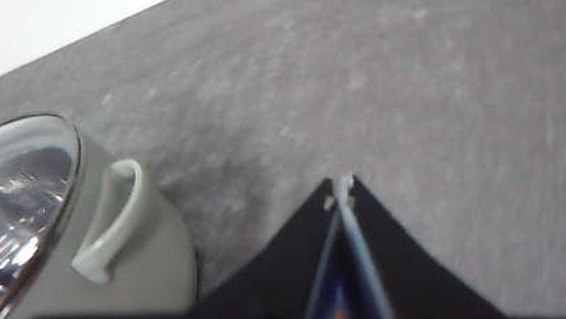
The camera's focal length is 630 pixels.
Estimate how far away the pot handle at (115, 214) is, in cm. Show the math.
Real size ≈ 7.0 cm
Endpoints: (92, 282), (135, 160)
Size in the image = √((135 - 92)² + (282 - 160)²) = 129 px
Depth = focal length · real size / size in the image = 630 · 7.0 / 129 = 34.2 cm
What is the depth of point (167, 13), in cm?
87.1
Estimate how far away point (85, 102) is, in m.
0.78
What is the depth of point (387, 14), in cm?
59.3
